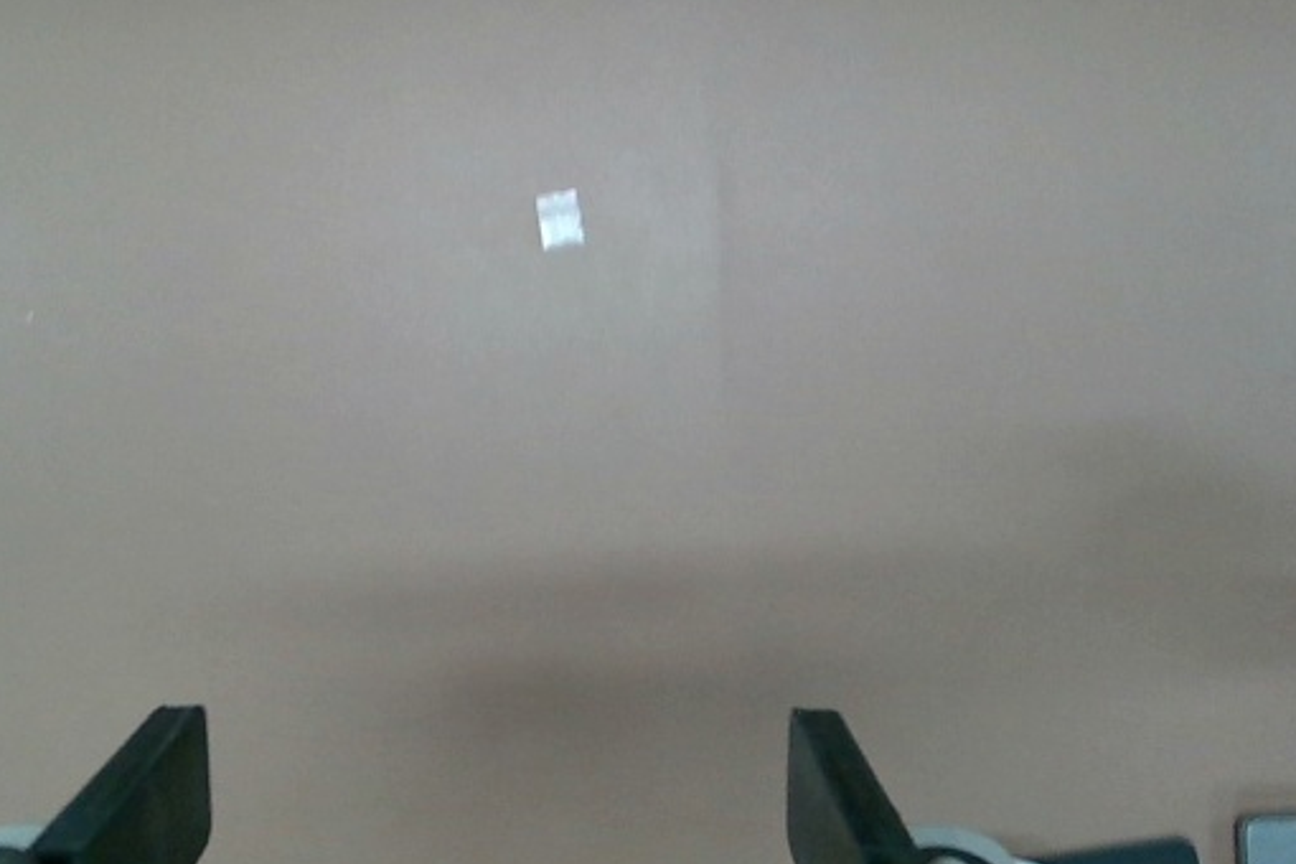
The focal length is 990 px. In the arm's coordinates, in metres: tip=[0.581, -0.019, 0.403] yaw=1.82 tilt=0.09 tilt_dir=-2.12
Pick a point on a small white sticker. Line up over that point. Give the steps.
Small white sticker: pixel (557, 207)
Going straight down, the gripper lands at: (591, 449)
Gap right in the picture ≈ -0.018 m
Gap up in the picture ≈ 0.141 m
Picture right, in the arm's axes = (cos(yaw), sin(yaw)) = (cos(1.82), sin(1.82)) = (-0.247, 0.969)
Picture up, in the arm's axes = (-sin(yaw), cos(yaw)) = (-0.969, -0.247)
Move = gap right × picture right + gap up × picture up = -0.018 × (-0.247, 0.969) + 0.141 × (-0.969, -0.247) = (-0.132, -0.052) m
New position = tip + move = (0.581, -0.019) + (-0.132, -0.052) = (0.449, -0.071) m
Length of the move = √((-0.132)² + (-0.052)²) = 0.142 m
Lined up already (within 0.02 m)? 0.142 ≥ 0.02, so no
